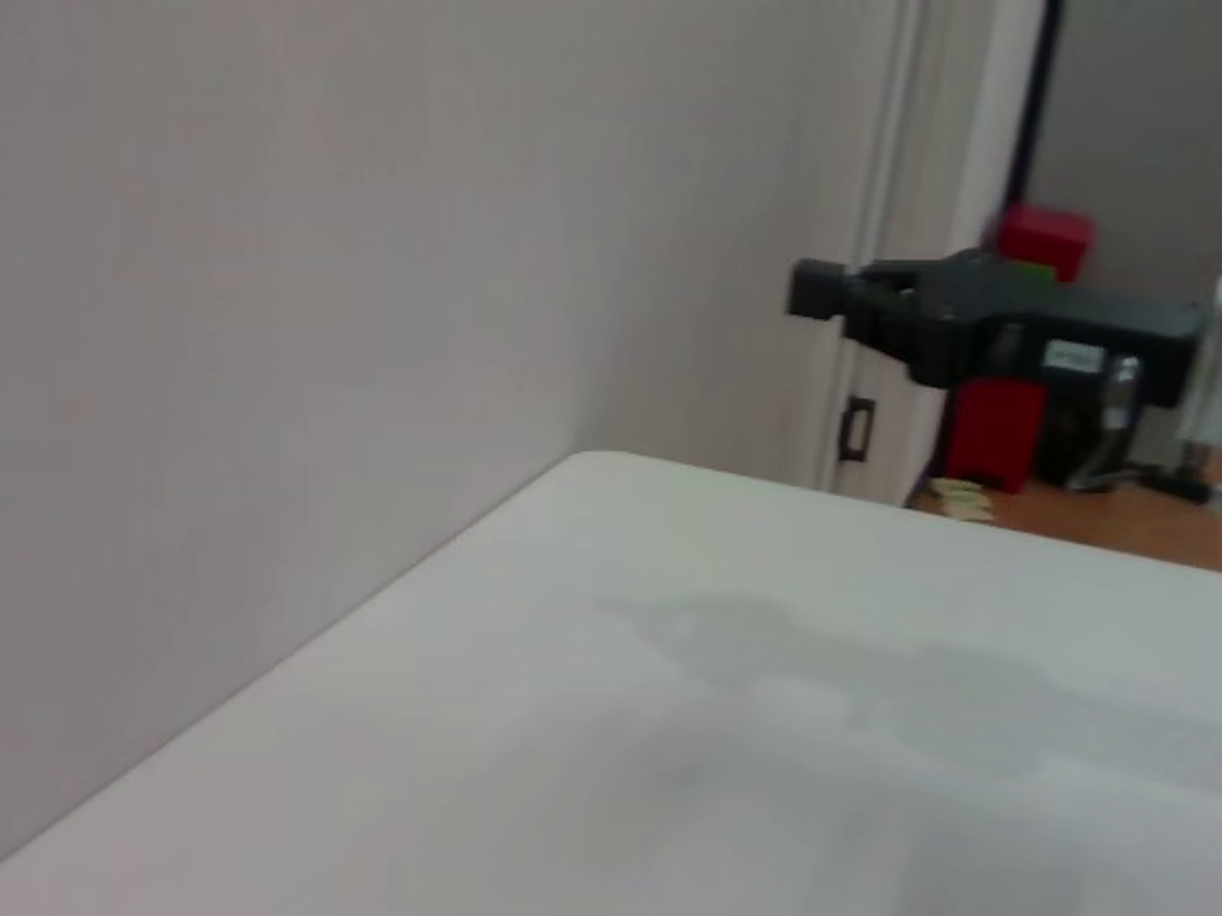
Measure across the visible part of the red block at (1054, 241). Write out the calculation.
Real size ≈ 17.6 cm
Edge pixels: (1005, 220), (1086, 255)
Apparent size = √((1086 - 1005)² + (255 - 220)²) = 88 px
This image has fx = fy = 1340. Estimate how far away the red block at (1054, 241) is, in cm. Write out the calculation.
Distance = focal length × real size / apparent size = 1340 × 17.6 / 88 = 268.0 cm
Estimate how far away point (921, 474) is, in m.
2.66
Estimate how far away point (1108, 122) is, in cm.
280.6
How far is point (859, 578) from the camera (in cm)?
66.1
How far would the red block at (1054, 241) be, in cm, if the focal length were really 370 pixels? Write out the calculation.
Distance = focal length × real size / apparent size = 370 × 17.6 / 88 = 74.0 cm
